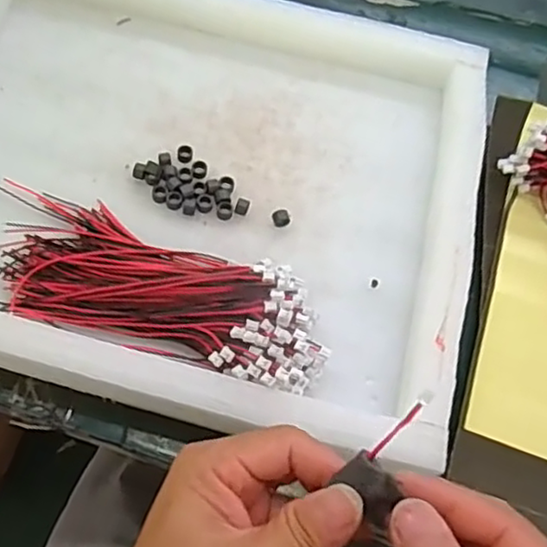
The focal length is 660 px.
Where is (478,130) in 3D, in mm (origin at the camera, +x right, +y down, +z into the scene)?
(126, -90, 425)

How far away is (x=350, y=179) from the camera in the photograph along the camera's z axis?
0.429m

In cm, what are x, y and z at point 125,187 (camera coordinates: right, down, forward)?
(-9.3, -5.4, 40.7)

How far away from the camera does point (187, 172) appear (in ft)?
1.349

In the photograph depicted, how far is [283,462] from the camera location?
27.0 centimetres

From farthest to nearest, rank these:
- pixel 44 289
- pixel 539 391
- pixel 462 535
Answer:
pixel 539 391, pixel 44 289, pixel 462 535

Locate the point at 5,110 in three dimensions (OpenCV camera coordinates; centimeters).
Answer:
(-17.5, -10.7, 41.2)

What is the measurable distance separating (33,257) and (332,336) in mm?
174

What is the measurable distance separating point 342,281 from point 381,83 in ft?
0.508

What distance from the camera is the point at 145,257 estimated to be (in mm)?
372

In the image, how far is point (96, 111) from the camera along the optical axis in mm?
428

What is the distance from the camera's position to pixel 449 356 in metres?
0.359

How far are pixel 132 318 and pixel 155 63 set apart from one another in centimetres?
19.5

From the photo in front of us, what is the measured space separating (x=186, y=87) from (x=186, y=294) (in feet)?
0.532

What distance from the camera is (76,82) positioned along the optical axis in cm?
43.3

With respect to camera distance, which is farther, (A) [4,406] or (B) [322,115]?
(B) [322,115]

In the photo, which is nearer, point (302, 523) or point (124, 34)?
point (302, 523)

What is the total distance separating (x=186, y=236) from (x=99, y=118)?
0.105m

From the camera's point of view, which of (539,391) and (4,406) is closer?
(4,406)

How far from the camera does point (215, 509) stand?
10.17 inches

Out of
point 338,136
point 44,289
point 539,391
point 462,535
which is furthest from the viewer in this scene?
point 338,136

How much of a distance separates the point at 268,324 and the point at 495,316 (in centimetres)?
14.6

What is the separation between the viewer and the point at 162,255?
38.1 cm
